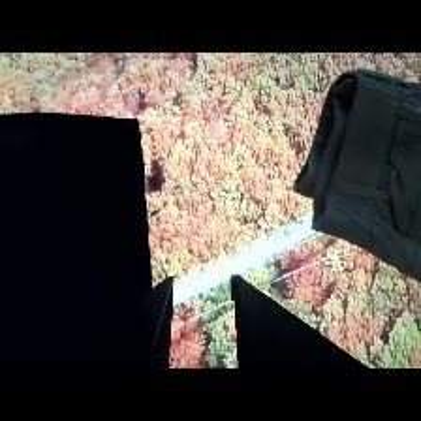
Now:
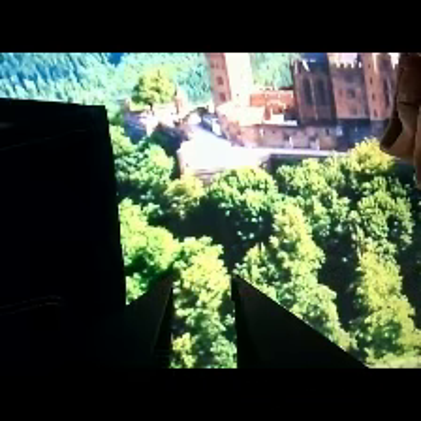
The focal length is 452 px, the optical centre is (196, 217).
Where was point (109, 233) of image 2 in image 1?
[139, 233]
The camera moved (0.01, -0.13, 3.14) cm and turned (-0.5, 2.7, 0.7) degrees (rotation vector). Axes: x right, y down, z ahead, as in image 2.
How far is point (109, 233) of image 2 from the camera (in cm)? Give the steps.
Match in image 1: (139, 233)
Lens distortion: small
Corrected for the turn = (139, 233) rotated by (0.5, -2.7, -0.7) degrees = (117, 230)
Disparity in x = 117 - 109 = 8 px, too small to triangulate
Estimated depth ≈ 35.4 cm
